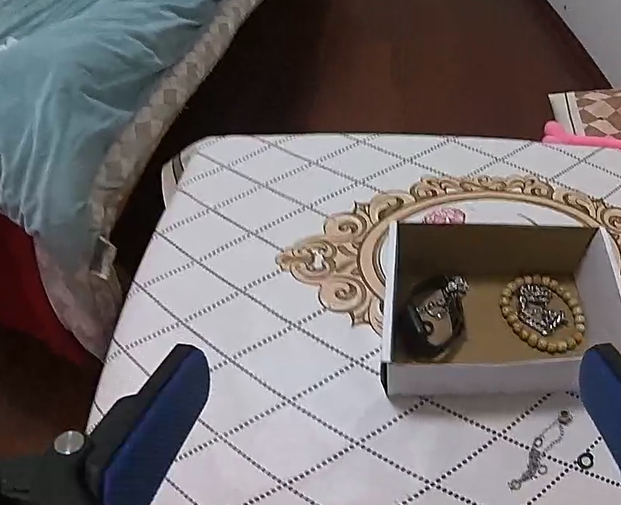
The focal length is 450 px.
Measured from the camera, pixel <613, 127> is 78.6 cm away.
The 3D distance between the patterned table at <318, 450> and the blue quilt at <27, 71> comes to 53.8 cm.
The white cardboard box at <507, 377> has a depth from the camera of 27.7 cm.
In terms of distance to the camera, between the patterned table at <318, 450> and the blue quilt at <27, 71> the larger belongs to the blue quilt.
Relative to the camera, pixel <489, 455> sits at a depth of 28.7 cm.
Of pixel <432, 215> and pixel <194, 155>, the shallower in depth is pixel <432, 215>.
Out of pixel <583, 48> and pixel <519, 441>, closest to the camera is pixel <519, 441>.
